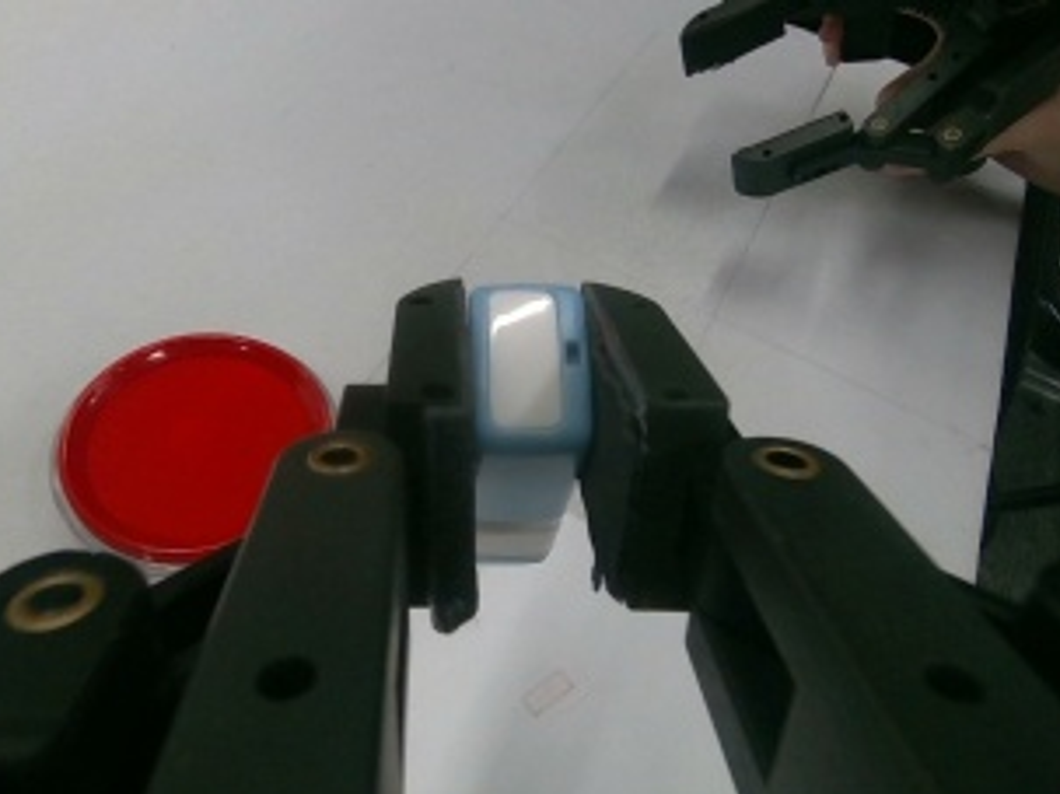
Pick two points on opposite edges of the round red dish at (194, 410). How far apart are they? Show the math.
Real size ≈ 7.3 cm
Edge pixels: (100, 540), (258, 344)
Size in the image = sqrt((258 - 100)^2 + (540 - 344)^2) = 252 px
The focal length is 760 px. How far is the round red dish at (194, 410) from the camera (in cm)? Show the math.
Depth = focal length * real size / size in the image = 760 * 7.3 / 252 = 22.0 cm
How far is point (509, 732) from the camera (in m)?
0.195
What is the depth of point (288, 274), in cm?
27.4
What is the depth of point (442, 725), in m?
0.194
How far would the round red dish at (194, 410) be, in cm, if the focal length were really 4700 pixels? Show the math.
Depth = focal length * real size / size in the image = 4700 * 7.3 / 252 = 136.2 cm
